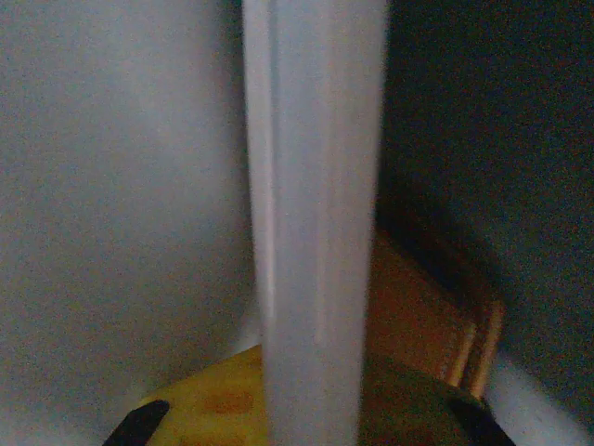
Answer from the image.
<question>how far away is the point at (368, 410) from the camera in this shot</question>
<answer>61 mm</answer>
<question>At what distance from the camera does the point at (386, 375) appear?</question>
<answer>70 mm</answer>
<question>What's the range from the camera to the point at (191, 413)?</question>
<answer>60 mm</answer>
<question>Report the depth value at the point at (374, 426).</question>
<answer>57 mm</answer>
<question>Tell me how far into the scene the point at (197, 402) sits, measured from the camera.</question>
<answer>64 mm</answer>
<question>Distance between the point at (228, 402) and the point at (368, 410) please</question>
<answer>25 mm</answer>
